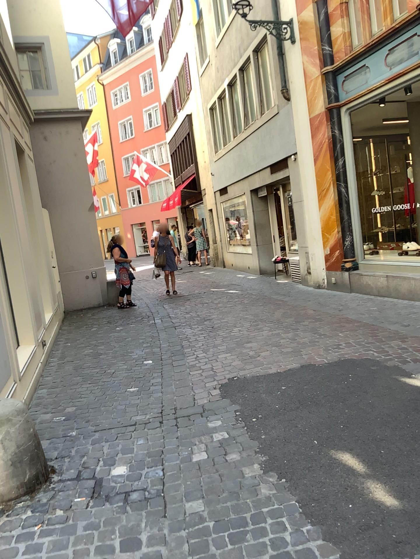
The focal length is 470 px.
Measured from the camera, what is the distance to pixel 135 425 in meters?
3.34

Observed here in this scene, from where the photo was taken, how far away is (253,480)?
244 cm

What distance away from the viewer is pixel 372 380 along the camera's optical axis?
140 inches

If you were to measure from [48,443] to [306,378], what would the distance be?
200 cm

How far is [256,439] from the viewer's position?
2.89 meters

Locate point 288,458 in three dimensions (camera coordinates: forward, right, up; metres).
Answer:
(2.59, 0.43, -1.00)

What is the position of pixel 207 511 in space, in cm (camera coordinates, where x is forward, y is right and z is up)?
(225, -1, -112)

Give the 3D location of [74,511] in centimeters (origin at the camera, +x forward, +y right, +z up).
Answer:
(236, -69, -117)

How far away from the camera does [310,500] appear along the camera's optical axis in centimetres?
219

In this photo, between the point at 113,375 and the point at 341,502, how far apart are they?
2.89m

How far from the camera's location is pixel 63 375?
186 inches

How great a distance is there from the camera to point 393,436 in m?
2.67

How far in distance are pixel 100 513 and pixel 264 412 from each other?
1323mm

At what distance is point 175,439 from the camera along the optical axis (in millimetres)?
3055

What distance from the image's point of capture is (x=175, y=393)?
3934 millimetres
